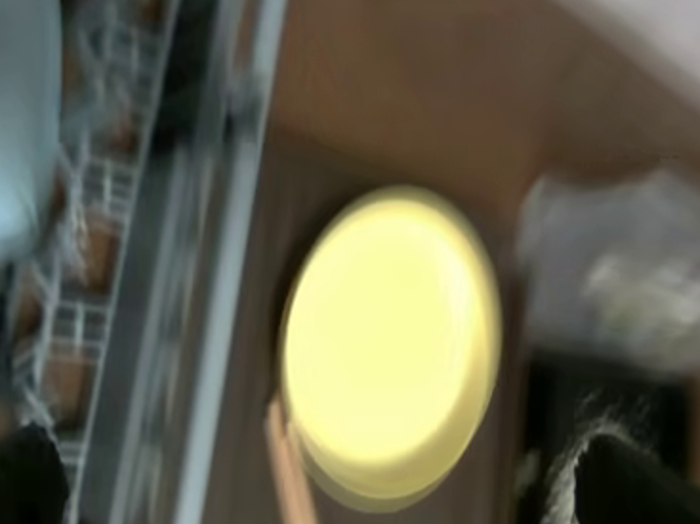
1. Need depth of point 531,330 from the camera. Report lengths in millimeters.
519 mm
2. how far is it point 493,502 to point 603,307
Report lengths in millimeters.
211 mm
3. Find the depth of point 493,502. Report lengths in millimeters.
483 mm
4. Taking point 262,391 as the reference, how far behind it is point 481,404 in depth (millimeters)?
103 mm
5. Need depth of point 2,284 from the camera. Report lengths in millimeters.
252 mm
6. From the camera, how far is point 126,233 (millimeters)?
289 mm
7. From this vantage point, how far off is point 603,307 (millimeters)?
579 mm
